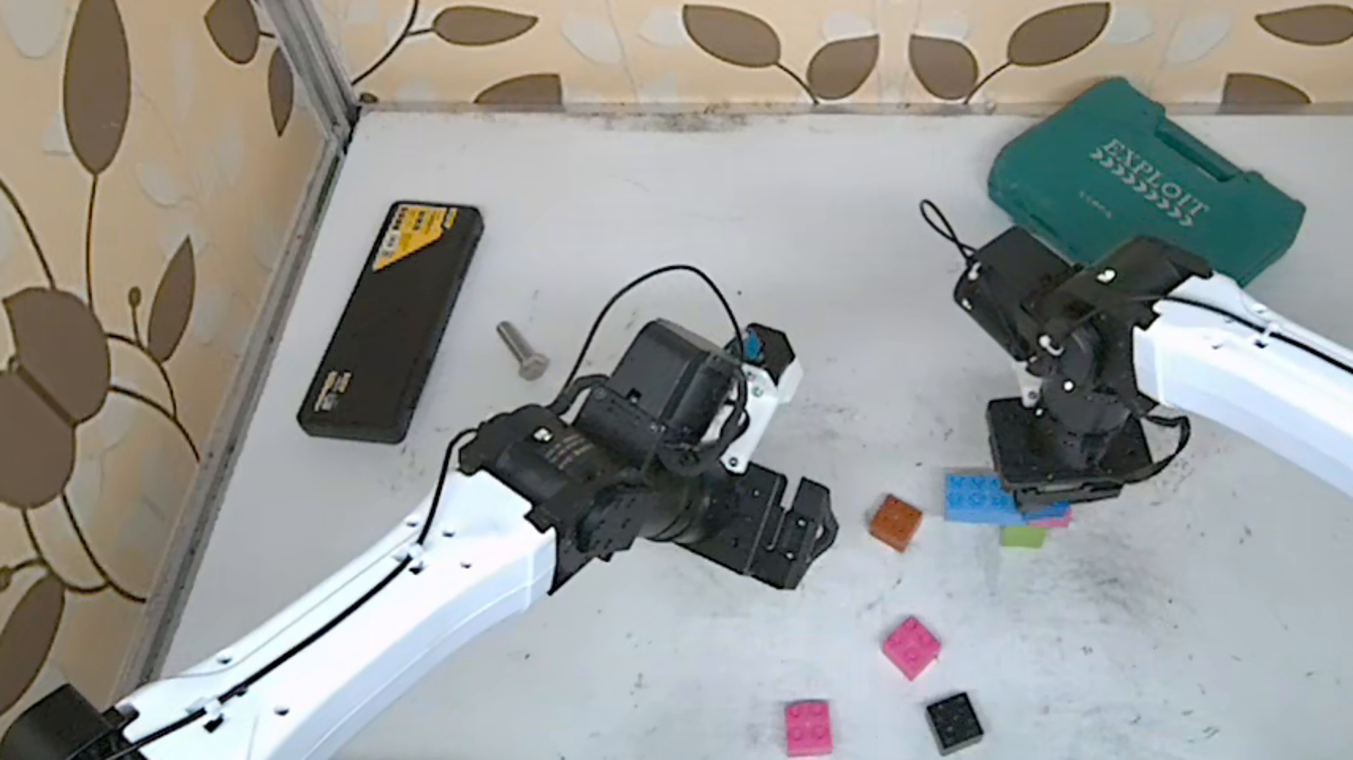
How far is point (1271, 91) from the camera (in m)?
1.250
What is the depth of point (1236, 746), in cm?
84.0
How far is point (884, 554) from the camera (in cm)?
92.2
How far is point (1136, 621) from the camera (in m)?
0.892
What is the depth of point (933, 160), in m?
1.189
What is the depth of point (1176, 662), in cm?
87.5
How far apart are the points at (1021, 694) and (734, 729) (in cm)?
21.1
